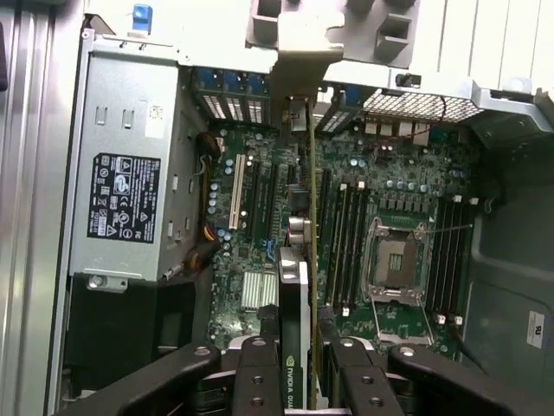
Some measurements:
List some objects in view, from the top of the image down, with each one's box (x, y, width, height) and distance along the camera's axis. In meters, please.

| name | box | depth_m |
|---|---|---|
| blue plastic clip | [132, 3, 21, 32] | 0.256 |
| green motherboard | [207, 121, 273, 238] | 0.409 |
| black ram slot | [247, 161, 14, 78] | 0.399 |
| black ram slot | [264, 164, 15, 75] | 0.402 |
| black ram slot | [287, 165, 10, 20] | 0.403 |
| black ram slot | [317, 169, 15, 69] | 0.403 |
| black ram slot | [325, 184, 23, 124] | 0.401 |
| black ram slot | [332, 187, 21, 122] | 0.405 |
| black ram slot | [337, 189, 24, 119] | 0.405 |
| black ram slot | [343, 191, 25, 120] | 0.408 |
| black ram slot | [426, 199, 20, 113] | 0.413 |
| black ram slot | [435, 202, 19, 111] | 0.410 |
| black ram slot | [441, 203, 22, 112] | 0.413 |
| black ram slot | [448, 205, 28, 110] | 0.410 |
| cpu socket | [363, 217, 66, 89] | 0.411 |
| blue plastic clip | [266, 240, 9, 23] | 0.402 |
| silver heatsink | [241, 272, 35, 39] | 0.405 |

